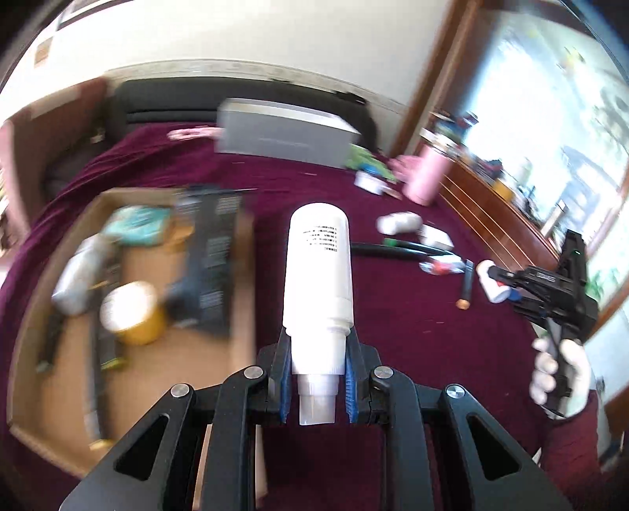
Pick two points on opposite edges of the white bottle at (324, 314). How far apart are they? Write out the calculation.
Physical span ~ 3.1 cm
Edges: (283, 314), (352, 314)
Span in the image = 352 - 283 = 69 px
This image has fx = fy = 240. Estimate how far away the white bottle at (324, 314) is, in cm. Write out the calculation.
Depth = focal length * physical span / span in the image = 240 * 3.1 / 69 = 10.8 cm
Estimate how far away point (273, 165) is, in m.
0.45
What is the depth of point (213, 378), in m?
0.16
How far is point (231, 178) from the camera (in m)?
0.37
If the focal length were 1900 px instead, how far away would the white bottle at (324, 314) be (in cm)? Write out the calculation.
Depth = focal length * physical span / span in the image = 1900 * 3.1 / 69 = 85.4 cm
